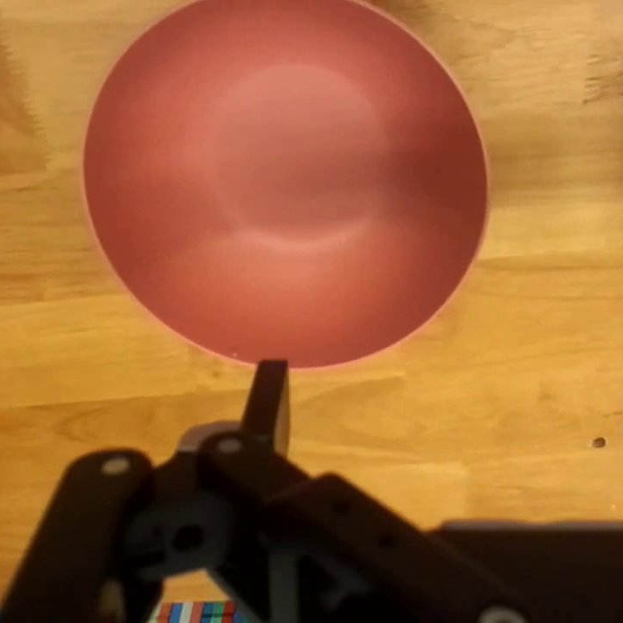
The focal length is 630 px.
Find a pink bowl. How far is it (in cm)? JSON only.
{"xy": [285, 163], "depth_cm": 32.2}
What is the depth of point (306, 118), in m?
0.31
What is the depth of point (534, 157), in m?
0.32
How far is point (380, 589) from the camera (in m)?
0.08
